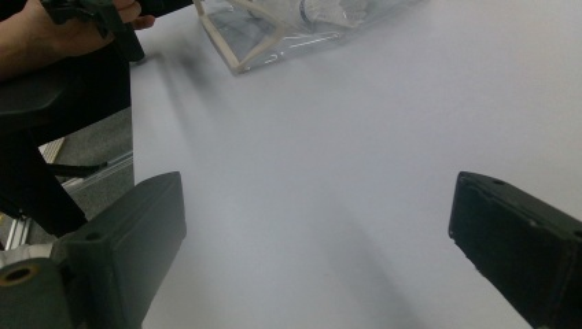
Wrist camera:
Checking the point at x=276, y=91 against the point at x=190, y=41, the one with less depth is the point at x=276, y=91.
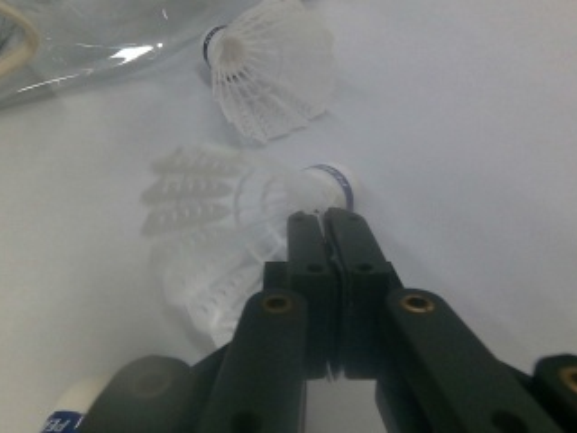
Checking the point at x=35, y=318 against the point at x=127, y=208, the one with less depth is the point at x=35, y=318.
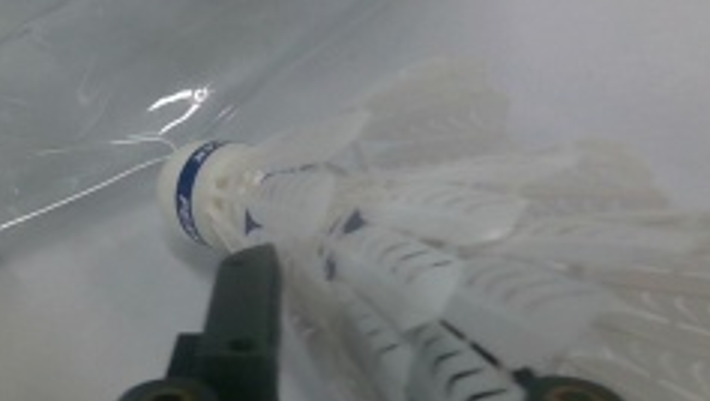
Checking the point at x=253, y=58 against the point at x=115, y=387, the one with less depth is the point at x=115, y=387.
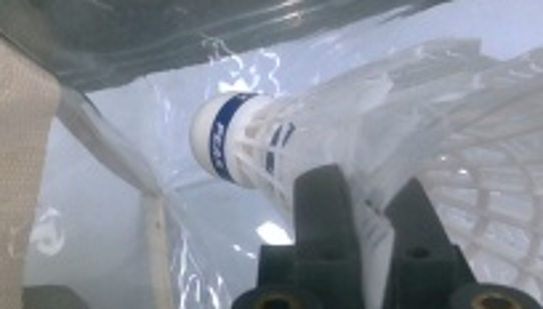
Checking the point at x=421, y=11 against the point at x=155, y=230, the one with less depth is the point at x=155, y=230.
